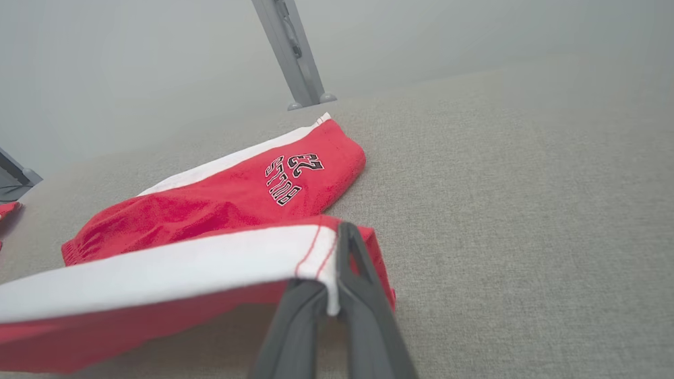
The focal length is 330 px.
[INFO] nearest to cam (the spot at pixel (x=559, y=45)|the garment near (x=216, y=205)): garment near (x=216, y=205)
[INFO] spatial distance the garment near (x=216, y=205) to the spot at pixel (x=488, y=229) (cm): 22.4
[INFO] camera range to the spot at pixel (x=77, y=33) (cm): 70.3
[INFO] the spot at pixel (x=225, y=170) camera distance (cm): 35.9
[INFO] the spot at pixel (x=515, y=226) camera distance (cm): 22.6
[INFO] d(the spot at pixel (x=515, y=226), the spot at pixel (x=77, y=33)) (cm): 90.4
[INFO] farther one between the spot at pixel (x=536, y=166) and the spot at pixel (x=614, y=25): spot at pixel (x=614, y=25)
